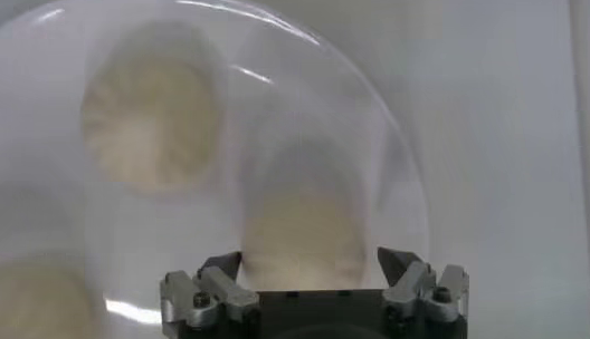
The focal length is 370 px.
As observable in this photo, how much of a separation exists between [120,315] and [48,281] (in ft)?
0.148

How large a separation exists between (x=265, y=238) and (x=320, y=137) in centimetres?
7.6

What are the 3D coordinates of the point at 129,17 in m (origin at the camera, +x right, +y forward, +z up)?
(-0.102, 0.231, 0.094)

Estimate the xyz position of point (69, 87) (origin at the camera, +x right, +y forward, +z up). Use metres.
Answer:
(-0.135, 0.226, 0.049)

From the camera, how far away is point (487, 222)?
27.0 cm

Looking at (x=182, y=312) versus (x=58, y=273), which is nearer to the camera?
(x=182, y=312)

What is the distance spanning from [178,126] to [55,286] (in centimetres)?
11.8

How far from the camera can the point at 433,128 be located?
269 millimetres

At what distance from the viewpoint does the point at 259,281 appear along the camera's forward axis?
25.2 centimetres

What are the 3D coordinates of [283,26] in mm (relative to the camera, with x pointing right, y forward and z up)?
(-7, 247, 95)

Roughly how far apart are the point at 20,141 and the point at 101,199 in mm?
56

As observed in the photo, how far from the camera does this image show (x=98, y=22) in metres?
0.228

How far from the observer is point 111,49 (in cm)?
23.1

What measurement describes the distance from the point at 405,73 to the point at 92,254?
0.788ft

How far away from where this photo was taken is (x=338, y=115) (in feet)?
0.829

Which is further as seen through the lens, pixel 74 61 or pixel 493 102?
pixel 493 102

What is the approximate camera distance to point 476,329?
0.855ft

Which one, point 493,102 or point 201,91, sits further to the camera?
point 493,102

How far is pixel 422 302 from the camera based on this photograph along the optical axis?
0.487 feet

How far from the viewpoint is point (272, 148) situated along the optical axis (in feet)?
0.805

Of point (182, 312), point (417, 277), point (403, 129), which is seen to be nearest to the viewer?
point (182, 312)

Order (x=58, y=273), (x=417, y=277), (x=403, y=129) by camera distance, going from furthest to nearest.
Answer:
(x=403, y=129) > (x=58, y=273) > (x=417, y=277)

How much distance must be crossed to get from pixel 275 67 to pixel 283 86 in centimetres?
1.4
